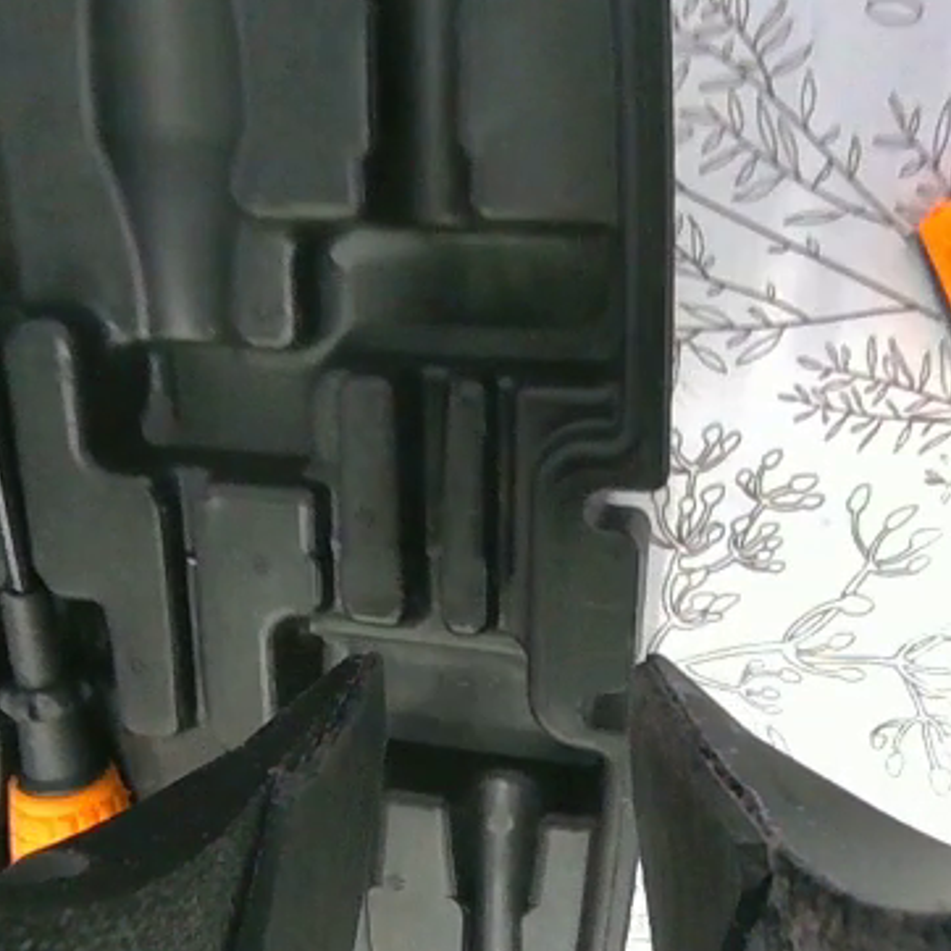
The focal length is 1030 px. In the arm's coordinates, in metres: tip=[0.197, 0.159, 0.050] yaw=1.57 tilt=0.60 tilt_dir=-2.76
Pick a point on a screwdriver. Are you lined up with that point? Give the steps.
Screwdriver: pixel (69, 789)
Spot straight below the gripper: (523, 647)
Gap right in the image ≈ -0.097 m
Gap up in the image ≈ -0.046 m
Image right, in the arm's axes = (cos(yaw), sin(yaw)) = (cos(1.57), sin(1.57)) = (0.001, 1.000)
Image up, in the arm's axes = (-sin(yaw), cos(yaw)) = (-1.000, 0.001)
Move = gap right × image right + gap up × image up = -0.097 × (0.001, 1.000) + (-0.046) × (-1.000, 0.001) = (0.046, -0.097) m
Goal = tip + move = (0.197, 0.159) + (0.046, -0.097) = (0.243, 0.062) m
Length of the move = √(0.046² + (-0.097)²) = 0.107 m
Lined up (within 0.02 m)? 0.107 ≥ 0.02, so no
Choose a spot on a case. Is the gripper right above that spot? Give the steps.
Case: pixel (308, 237)
Spot straight below the gripper: (523, 647)
Gap right in the image ≈ -0.037 m
Gap up in the image ≈ 0.061 m
Image right, in the arm's axes = (cos(yaw), sin(yaw)) = (cos(1.57), sin(1.57)) = (0.001, 1.000)
Image up, in the arm's axes = (-sin(yaw), cos(yaw)) = (-1.000, 0.001)
Move = gap right × image right + gap up × image up = -0.037 × (0.001, 1.000) + 0.061 × (-1.000, 0.001) = (-0.061, -0.037) m
Goal = tip + move = (0.197, 0.159) + (-0.061, -0.037) = (0.136, 0.122) m
Length of the move = √((-0.061)² + (-0.037)²) = 0.071 m
Lined up (within 0.02 m)? 0.071 ≥ 0.02, so no
